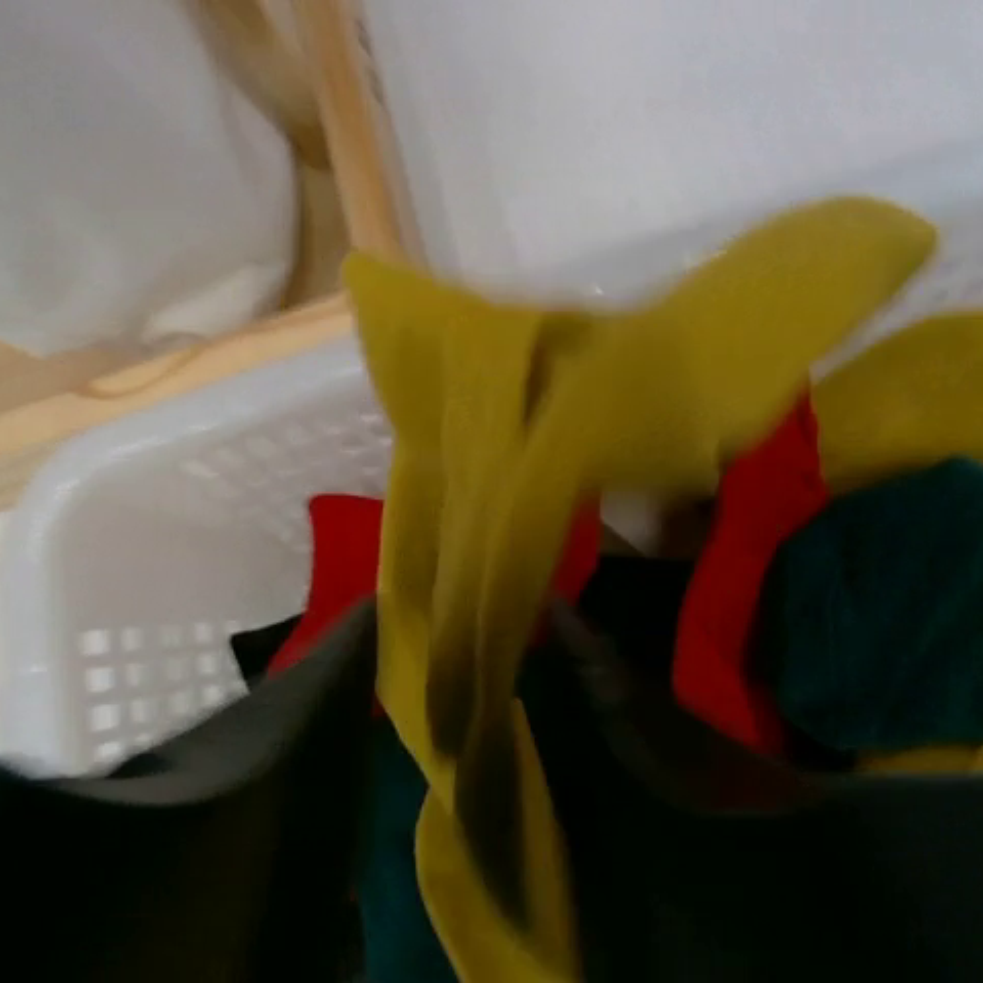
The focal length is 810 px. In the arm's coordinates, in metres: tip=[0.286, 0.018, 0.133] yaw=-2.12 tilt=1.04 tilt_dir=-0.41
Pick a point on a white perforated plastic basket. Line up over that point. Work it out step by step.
White perforated plastic basket: pixel (160, 537)
Where the gripper would land: (461, 607)
Gap right in the picture ~ -0.108 m
Gap up in the picture ~ 0.022 m
Picture right, in the arm's axes = (cos(yaw), sin(yaw)) = (cos(-2.12), sin(-2.12)) = (-0.522, -0.853)
Picture up, in the arm's axes = (-sin(yaw), cos(yaw)) = (0.853, -0.522)
Move = gap right * picture right + gap up * picture up = -0.108 * (-0.522, -0.853) + 0.022 * (0.853, -0.522) = (0.075, 0.081) m
Goal = tip + move = (0.286, 0.018) + (0.075, 0.081) = (0.361, 0.099) m
Distance to move = sqrt(0.075**2 + 0.081**2) = 0.110 m
Lined up already (within 0.02 m)? 0.110 >= 0.02, so no
